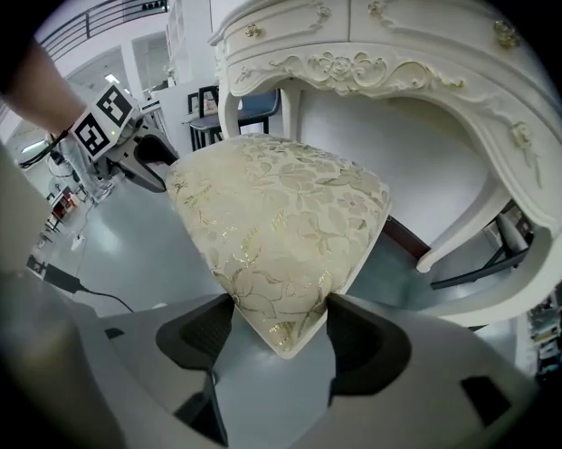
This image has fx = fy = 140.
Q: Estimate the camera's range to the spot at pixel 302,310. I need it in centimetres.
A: 7.5
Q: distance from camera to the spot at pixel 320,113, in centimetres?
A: 50.6
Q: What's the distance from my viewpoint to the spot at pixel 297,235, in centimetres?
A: 9.9
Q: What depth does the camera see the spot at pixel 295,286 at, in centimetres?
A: 8.0
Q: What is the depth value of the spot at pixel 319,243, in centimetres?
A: 9.7
